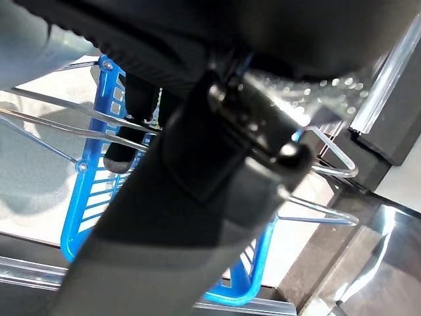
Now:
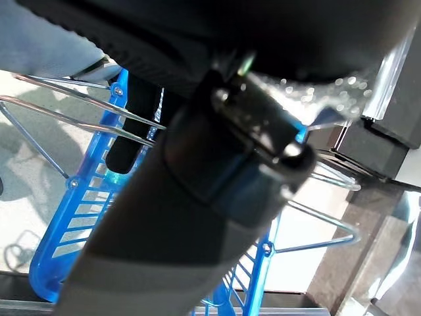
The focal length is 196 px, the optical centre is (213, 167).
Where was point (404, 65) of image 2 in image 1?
[397, 84]
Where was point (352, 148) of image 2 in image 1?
[337, 157]
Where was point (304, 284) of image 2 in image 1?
[278, 279]
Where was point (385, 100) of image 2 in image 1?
[373, 115]
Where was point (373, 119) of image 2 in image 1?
[359, 132]
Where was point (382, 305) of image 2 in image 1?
[346, 307]
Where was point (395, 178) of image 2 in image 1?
[374, 191]
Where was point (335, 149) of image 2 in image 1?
[320, 156]
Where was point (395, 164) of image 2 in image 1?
[376, 178]
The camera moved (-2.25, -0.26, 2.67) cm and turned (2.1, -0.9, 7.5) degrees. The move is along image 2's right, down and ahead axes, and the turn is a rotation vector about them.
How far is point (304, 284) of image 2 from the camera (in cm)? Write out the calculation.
Same point in image 1: (278, 279)
Lens distortion: small
Corrected for the turn = (278, 279) rotated by (-2.1, 0.9, -7.5) degrees = (298, 279)
Parallax in x = 298 - 304 = -6 px, too small to triangulate
Estimated depth ~ 86.5 cm
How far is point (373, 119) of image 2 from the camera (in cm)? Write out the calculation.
Same point in image 1: (359, 132)
Lens distortion: small
Corrected for the turn = (359, 132) rotated by (-2.1, 0.9, -7.5) degrees = (357, 120)
Parallax in x = 357 - 373 = -16 px
Pixels from centre = 357 - 213 = 144 px
Depth = (focal length * move right - pixels from centre * move ahead) / parallax = (196 * (-2.25) - 144 * 2.67) / (-16) = (-441 - 384.48) / (-16) = -825.48 / (-16) = 51.6 cm
